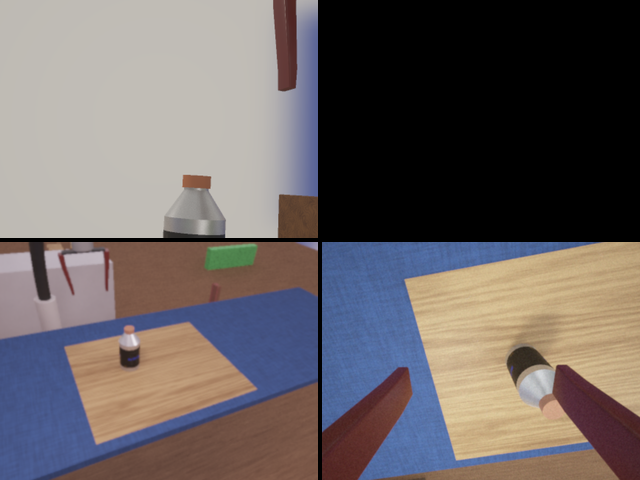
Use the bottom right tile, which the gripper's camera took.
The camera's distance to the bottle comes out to 10.0 inches.
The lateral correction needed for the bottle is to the right.
